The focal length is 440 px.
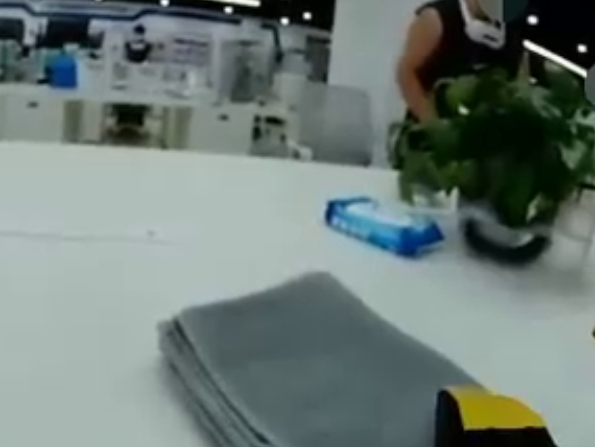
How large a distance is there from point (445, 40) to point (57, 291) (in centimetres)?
151.5

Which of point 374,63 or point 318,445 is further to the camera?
point 374,63

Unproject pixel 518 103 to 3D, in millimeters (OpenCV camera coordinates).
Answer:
(338, -167, 584)

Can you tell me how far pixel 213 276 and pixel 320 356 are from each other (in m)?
0.195

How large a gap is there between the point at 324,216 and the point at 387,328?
0.372m

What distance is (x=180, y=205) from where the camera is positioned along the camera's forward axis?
654 millimetres

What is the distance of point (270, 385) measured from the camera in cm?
24.7

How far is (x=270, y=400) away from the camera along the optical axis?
235 mm

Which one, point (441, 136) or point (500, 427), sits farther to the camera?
point (441, 136)

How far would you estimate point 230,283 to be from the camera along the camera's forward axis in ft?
1.450

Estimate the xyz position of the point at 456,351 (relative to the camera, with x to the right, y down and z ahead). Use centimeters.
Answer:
(15.3, 11.6, 38.5)

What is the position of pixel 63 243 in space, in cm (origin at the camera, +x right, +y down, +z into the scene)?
(-25.9, 2.4, 44.7)

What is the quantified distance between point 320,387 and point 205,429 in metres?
0.073

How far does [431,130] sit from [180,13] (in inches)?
223.02

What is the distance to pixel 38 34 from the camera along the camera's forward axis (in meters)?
4.577

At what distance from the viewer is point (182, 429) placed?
237mm

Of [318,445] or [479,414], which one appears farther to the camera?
[318,445]

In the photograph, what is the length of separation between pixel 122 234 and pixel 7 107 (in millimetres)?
2195

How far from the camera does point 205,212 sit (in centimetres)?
64.8

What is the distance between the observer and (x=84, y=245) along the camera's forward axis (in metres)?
0.454

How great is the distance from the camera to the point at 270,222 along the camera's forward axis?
65.1 cm

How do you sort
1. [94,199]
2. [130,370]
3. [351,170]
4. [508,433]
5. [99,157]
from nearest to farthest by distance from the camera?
[508,433]
[130,370]
[94,199]
[99,157]
[351,170]

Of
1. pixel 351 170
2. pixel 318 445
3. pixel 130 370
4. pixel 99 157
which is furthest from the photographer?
pixel 351 170
